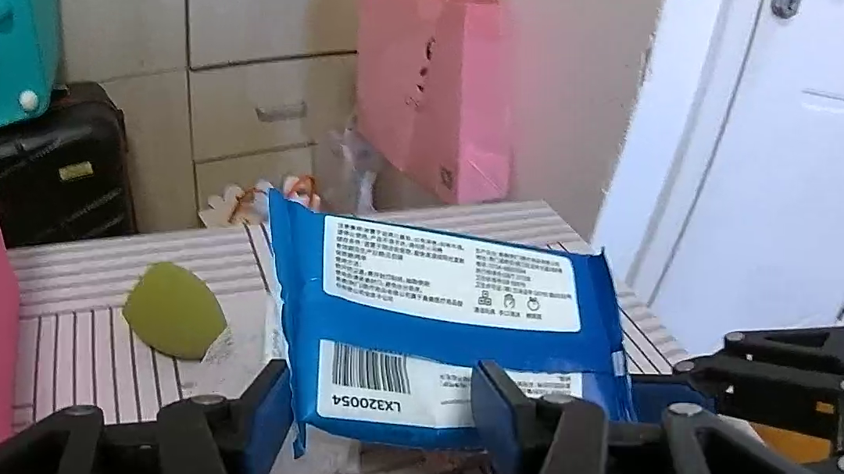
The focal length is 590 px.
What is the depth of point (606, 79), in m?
0.558
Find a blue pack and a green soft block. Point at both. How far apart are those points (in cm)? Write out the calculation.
Blue pack: pixel (391, 315), depth ≈ 17.0 cm
Green soft block: pixel (174, 312), depth ≈ 25.3 cm
Offset in the image plane ≈ 9.7 cm
Depth offset = 25.3 − 17.0 = 8.3 cm
Total distance = √(offset in the image plane² + depth offset²) = √(9.7² + 8.3²) = 12.8 cm
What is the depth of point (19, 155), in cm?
67.5
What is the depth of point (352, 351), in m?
0.160
